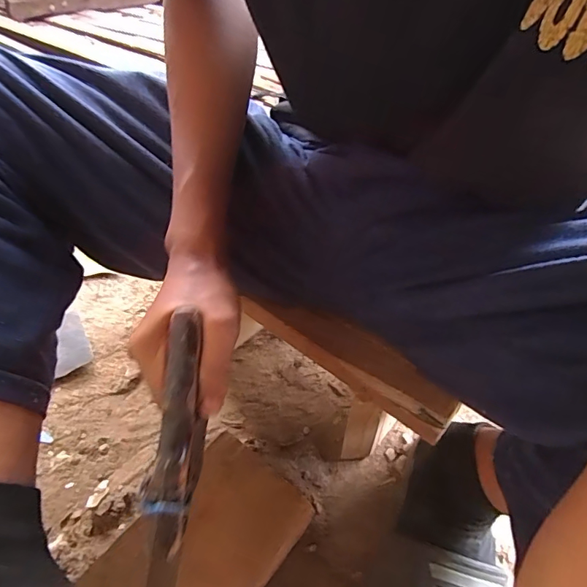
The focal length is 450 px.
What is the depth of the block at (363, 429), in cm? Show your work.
Endpoints: (370, 402), (351, 460)
Physical size ~ 6.2 cm
Size in pixels = sqrt((370 - 351)**2 + (460 - 402)**2) = 61 px
Distance = focal length * physical size / size in pixels = 450 * 6.2 / 61 = 45.7 cm
